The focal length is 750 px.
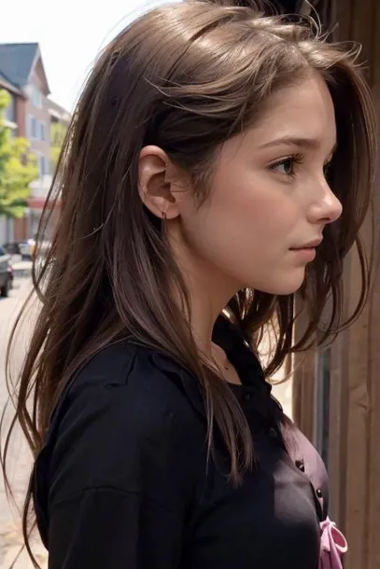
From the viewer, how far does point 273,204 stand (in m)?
1.13

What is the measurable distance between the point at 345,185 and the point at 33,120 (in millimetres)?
46980

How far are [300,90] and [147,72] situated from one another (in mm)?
234

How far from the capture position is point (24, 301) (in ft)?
4.91

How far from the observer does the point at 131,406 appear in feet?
3.19

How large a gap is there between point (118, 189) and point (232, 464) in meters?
0.44

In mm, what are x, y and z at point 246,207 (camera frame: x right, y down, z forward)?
(85, -115, 1127)

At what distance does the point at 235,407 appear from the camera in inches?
43.4

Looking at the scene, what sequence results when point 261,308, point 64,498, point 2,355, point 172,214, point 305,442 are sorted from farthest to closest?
point 2,355 → point 261,308 → point 305,442 → point 172,214 → point 64,498

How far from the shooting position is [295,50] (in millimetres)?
1178

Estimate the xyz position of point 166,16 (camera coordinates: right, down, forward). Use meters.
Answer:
(-0.04, -0.42, 1.19)

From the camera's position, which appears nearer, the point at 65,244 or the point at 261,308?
the point at 65,244

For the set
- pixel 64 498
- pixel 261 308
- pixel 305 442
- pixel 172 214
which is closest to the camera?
pixel 64 498

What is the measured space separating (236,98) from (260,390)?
1.67 feet

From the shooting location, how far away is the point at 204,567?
1.00m

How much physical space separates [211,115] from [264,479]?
53cm

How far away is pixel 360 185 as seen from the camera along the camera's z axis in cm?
144

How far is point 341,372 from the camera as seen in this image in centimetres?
257

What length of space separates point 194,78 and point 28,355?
0.55 m

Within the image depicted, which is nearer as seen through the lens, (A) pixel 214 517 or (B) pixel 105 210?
(A) pixel 214 517

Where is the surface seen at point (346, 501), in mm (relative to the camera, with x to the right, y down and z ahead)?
(517, 715, 2478)

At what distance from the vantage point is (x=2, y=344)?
10880mm
